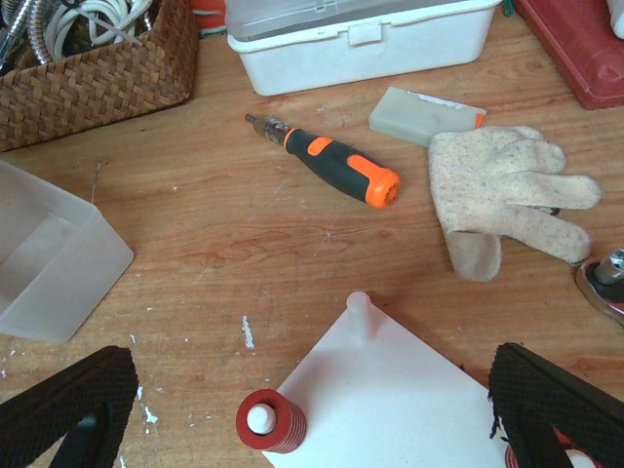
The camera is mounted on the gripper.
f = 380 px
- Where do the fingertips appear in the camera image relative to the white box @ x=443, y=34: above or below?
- Below
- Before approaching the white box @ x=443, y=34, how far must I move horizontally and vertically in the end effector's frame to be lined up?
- Right 5 inches / up 3 inches
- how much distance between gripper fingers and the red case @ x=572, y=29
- About 16 inches
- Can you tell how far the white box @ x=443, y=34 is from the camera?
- About 14 inches
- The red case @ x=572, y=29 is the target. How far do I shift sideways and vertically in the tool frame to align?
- Right 9 inches / up 3 inches
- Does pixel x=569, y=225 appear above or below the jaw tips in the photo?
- Above
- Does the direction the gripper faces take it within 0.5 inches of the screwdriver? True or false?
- False
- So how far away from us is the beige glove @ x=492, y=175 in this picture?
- About 12 inches
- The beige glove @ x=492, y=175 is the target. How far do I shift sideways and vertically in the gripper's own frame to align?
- Right 6 inches / down 1 inch
